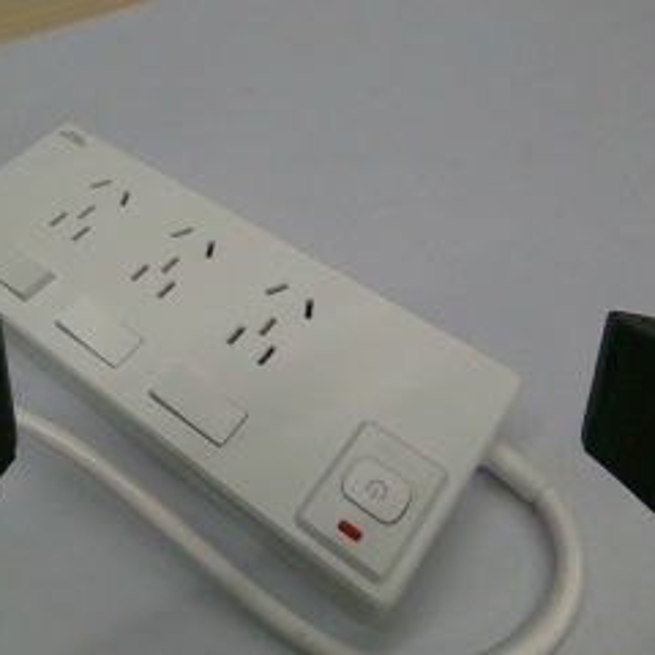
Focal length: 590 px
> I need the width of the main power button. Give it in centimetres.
1.3 centimetres
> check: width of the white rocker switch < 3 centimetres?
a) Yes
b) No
a) Yes
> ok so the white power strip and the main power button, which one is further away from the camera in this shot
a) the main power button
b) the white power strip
b) the white power strip
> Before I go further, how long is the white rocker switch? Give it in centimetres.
3.0 centimetres
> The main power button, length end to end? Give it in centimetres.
1.9 centimetres
